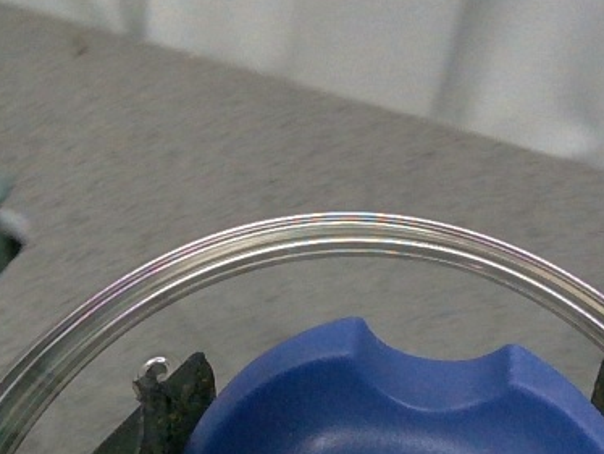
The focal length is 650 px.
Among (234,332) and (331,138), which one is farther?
(331,138)

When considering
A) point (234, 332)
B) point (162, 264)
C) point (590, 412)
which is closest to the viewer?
point (590, 412)

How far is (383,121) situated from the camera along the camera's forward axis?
42.0cm

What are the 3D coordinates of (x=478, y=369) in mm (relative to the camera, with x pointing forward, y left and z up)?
(86, -24, -19)

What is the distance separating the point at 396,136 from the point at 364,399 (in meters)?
0.341

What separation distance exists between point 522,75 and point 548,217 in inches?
3.60

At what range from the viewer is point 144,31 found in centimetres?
45.5

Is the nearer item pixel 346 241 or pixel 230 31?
pixel 346 241

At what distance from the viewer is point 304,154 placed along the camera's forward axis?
15.26 inches

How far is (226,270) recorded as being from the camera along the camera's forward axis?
0.148 meters

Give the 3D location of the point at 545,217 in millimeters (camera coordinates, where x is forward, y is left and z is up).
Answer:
(373, -143, 6)

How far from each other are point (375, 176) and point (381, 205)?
2.5 cm

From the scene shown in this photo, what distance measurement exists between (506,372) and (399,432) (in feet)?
0.053

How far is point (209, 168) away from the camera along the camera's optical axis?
37.0 centimetres

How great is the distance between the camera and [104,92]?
40.9cm

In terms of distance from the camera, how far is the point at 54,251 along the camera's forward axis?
12.54 inches

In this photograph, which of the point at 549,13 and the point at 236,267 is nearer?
the point at 236,267

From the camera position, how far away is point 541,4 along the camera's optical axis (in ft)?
1.199

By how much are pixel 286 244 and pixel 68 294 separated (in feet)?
0.608

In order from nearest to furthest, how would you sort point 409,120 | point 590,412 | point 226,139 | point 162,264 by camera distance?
point 590,412 < point 162,264 < point 226,139 < point 409,120

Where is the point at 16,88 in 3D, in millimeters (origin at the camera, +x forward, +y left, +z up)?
(404, 172, 83)

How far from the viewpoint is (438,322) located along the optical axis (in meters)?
0.311

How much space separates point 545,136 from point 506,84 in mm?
44
